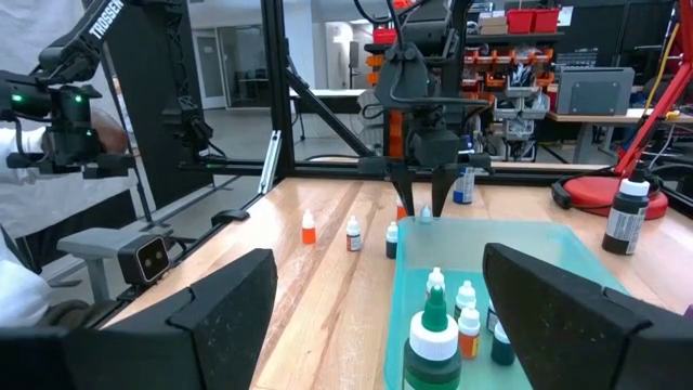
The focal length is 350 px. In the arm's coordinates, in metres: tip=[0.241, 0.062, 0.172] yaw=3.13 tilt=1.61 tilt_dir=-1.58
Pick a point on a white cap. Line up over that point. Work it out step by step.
White cap: pixel (466, 298)
Spot straight below the gripper: below the picture
Error right in the picture ≈ 0.092 m
Error up in the picture ≈ 0.174 m
Picture right, in the arm's axes = (cos(yaw), sin(yaw)) = (cos(3.13), sin(3.13)) = (-1.000, 0.012)
Picture up, in the arm's axes = (-sin(yaw), cos(yaw)) = (-0.012, -1.000)
Move = error right × picture right + error up × picture up = 0.092 × (-1.000, 0.012) + 0.174 × (-0.012, -1.000) = (-0.094, -0.173) m
Goal = tip + move = (0.241, 0.062) + (-0.094, -0.173) = (0.147, -0.111) m
Length of the move = √((-0.094)² + (-0.173)²) = 0.197 m
Lined up before the move (within 0.02 m)? 0.197 ≥ 0.02, so no
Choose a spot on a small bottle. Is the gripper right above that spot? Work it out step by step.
Small bottle: pixel (352, 225)
Spot straight below the gripper: below the picture
Error right in the picture ≈ -0.008 m
Error up in the picture ≈ 0.345 m
Picture right, in the arm's axes = (cos(yaw), sin(yaw)) = (cos(3.13), sin(3.13)) = (-1.000, 0.012)
Picture up, in the arm's axes = (-sin(yaw), cos(yaw)) = (-0.012, -1.000)
Move = error right × picture right + error up × picture up = -0.008 × (-1.000, 0.012) + 0.345 × (-0.012, -1.000) = (0.004, -0.345) m
Goal = tip + move = (0.241, 0.062) + (0.004, -0.345) = (0.245, -0.283) m
Length of the move = √(0.004² + (-0.345)²) = 0.345 m
Lined up (within 0.02 m)? 0.345 ≥ 0.02, so no
